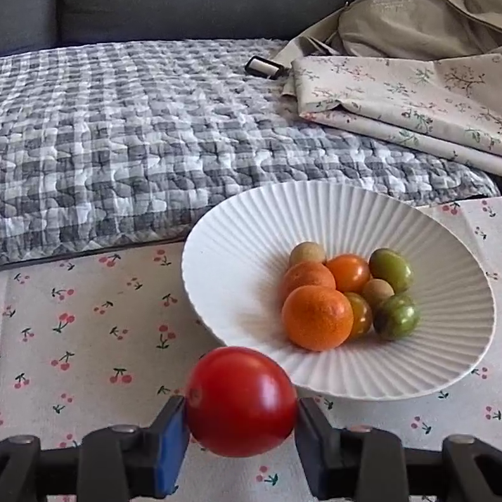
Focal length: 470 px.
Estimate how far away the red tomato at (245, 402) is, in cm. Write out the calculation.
True span ≈ 3.4 cm
Edge pixels: (186, 402), (296, 402)
Span in the image = 296 - 186 = 110 px
Depth = focal length * true span / span in the image = 470 * 3.4 / 110 = 14.5 cm
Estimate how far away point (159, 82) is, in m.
0.53
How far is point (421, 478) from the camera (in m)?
0.09
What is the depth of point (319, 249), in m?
0.34
